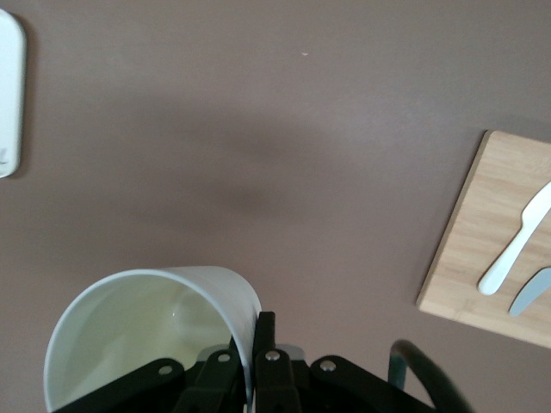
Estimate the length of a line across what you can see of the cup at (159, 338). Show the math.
Physical size ~ 7.4 cm
Opposite edges: (50, 340), (253, 337)
Apparent size = sqrt((253 - 50)**2 + (340 - 337)**2) = 203 px
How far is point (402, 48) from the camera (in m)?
0.371
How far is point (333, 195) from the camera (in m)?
0.421
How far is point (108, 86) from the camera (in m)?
0.426
